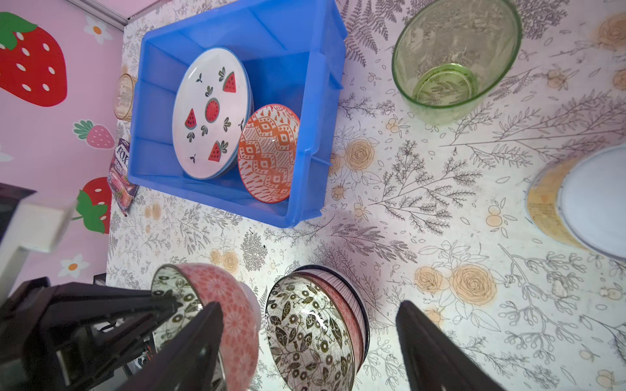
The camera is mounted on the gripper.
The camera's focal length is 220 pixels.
Which way the watermelon plate at pixel (211, 111) moves to reach the striped bowl at pixel (359, 305), left or right in the image: right.
Side of the orange bowl at pixel (269, 152) the gripper is on (as seen in the image): right
Pushing the watermelon plate at pixel (211, 111) to the striped bowl at pixel (359, 305) moves it, in depth from the camera, closer
